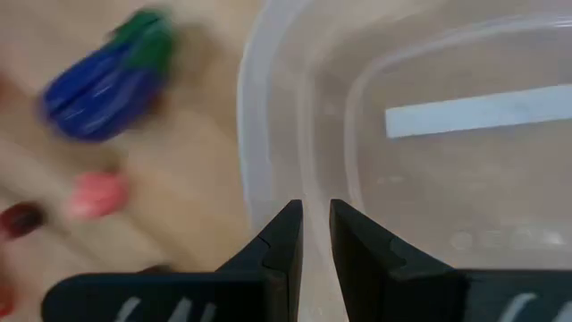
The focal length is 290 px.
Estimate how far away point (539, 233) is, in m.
0.123
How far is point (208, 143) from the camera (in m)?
0.150
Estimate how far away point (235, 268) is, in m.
0.059
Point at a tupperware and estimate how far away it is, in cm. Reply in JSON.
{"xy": [403, 116], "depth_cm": 12.5}
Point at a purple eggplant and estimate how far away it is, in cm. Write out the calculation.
Pixel: (102, 76)
Edges: (59, 129), (173, 35)
Size in pixels = √((173 - 59)² + (129 - 35)²) = 148 px
Real size ≈ 6.5 cm
Depth = focal length · real size / size in pixels = 290 · 6.5 / 148 = 12.7 cm
